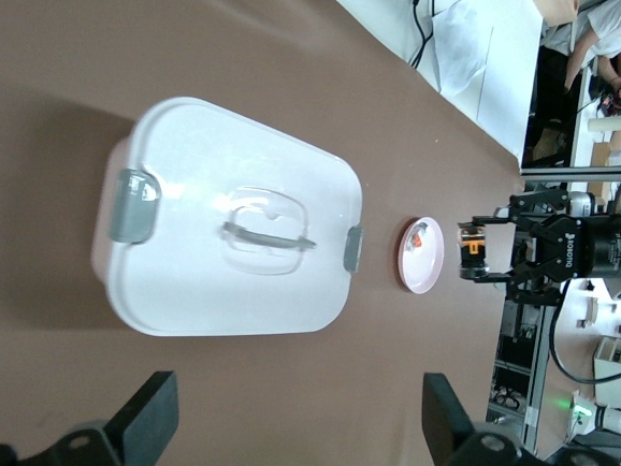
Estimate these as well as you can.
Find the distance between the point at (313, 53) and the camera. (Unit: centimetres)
70.8 centimetres
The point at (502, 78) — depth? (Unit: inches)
49.9 inches
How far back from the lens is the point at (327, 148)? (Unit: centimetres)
75.3 centimetres
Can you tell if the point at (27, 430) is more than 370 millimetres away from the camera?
yes
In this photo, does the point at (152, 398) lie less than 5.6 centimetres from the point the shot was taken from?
no
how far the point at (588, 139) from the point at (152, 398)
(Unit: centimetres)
240.3 centimetres
